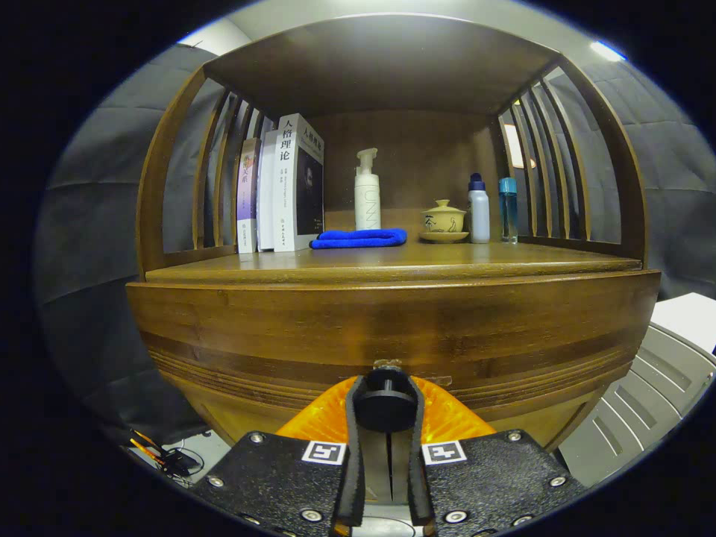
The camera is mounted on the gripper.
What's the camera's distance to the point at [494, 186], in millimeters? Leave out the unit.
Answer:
460
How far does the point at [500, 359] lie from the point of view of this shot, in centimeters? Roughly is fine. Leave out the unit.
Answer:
15
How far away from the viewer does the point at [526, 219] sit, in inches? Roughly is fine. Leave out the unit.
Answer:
16
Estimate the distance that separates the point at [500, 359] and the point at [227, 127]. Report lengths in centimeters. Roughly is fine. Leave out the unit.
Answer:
52
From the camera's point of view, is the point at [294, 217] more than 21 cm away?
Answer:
yes
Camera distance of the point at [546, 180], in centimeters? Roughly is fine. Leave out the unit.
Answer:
29
